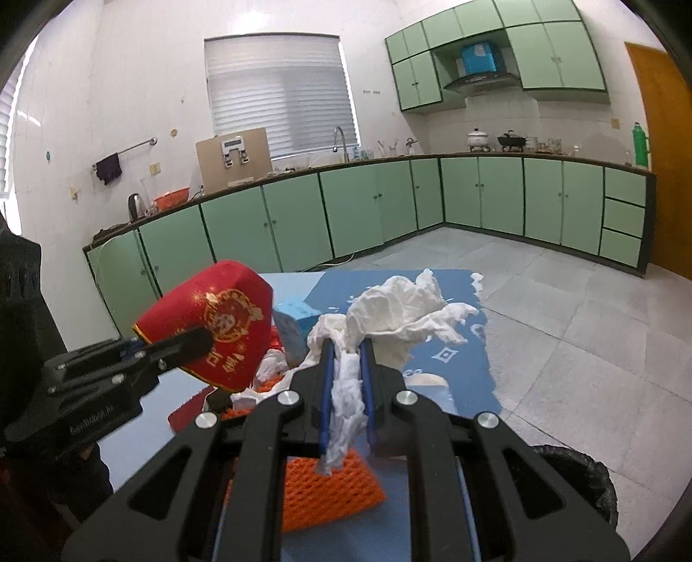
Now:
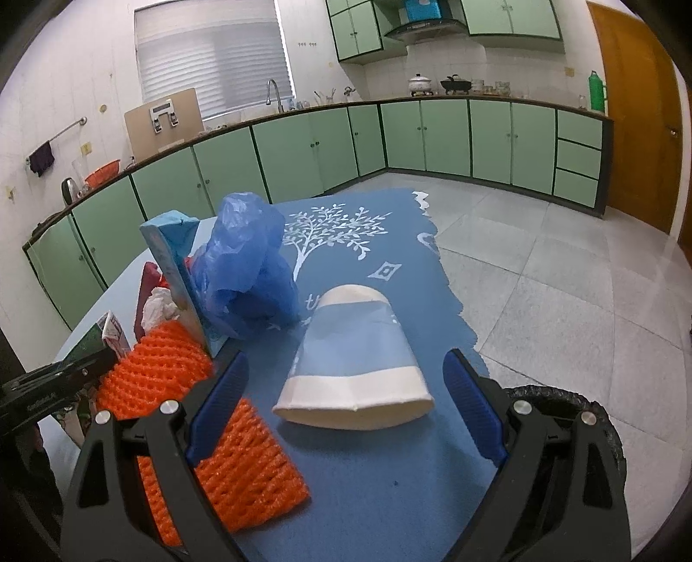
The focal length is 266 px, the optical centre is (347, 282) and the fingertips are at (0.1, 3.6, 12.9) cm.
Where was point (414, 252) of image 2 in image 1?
[468, 341]
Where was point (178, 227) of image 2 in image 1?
[309, 320]
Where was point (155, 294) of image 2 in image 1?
[270, 354]
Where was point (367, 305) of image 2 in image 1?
[436, 387]
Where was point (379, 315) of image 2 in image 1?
[442, 395]
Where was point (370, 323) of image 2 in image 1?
[437, 400]
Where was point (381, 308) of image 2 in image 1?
[444, 390]
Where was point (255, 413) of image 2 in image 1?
[354, 450]
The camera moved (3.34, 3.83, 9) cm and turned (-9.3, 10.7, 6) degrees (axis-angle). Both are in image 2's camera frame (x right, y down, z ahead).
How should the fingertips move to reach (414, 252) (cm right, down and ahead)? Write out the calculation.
Match in image 1: (468, 341)
Lens distortion: too large to triangulate
Estimated depth ≈ 25.6 cm
Right of the camera ≈ 6.7 cm
Down from the camera ≈ -3.0 cm
Offset = (right, down, depth) - fingertips = (6.7, -3.0, 25.6) - (0.1, 3.6, 12.9) = (6.6, -6.6, 12.7) cm
Is that point where the fingertips would close? no
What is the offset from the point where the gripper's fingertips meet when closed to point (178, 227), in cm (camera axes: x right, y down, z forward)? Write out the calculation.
Match in image 1: (309, 320)
Lens distortion: too large to triangulate
Estimated depth ≈ 14.7 cm
Right of the camera ≈ -11.2 cm
Down from the camera ≈ -3.7 cm
Offset = (right, down, depth) - fingertips = (-11.2, -3.7, 14.7) - (0.1, 3.6, 12.9) = (-11.3, -7.3, 1.8) cm
Is that point where the fingertips would close? no
